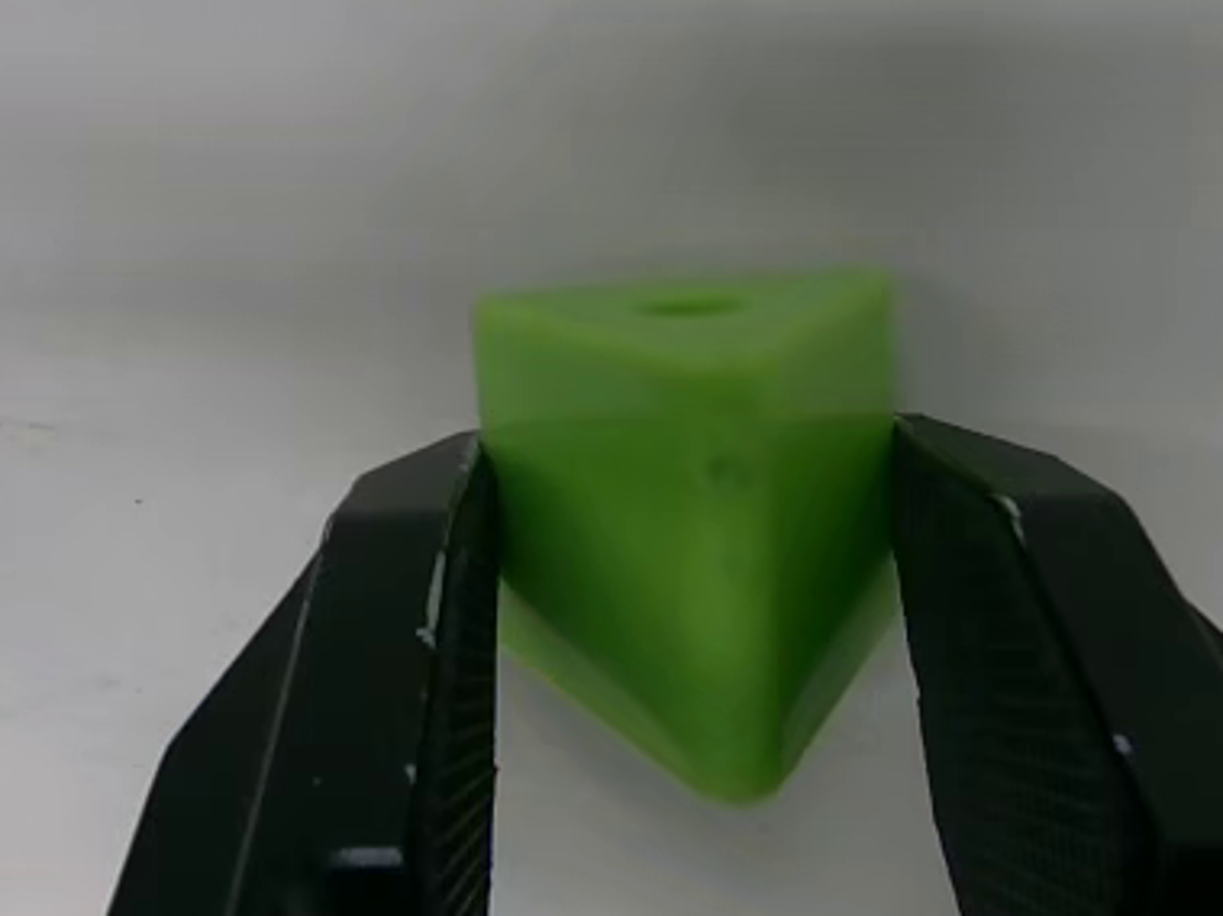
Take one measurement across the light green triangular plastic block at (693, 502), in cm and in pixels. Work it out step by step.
Real size ≈ 3.7 cm
Opposite edges: (681, 277), (709, 796)
Size in pixels = sqrt((709 - 681)^2 + (796 - 277)^2) = 520 px
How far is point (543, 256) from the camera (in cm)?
9.8
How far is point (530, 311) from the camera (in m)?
0.09
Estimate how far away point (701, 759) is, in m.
0.09
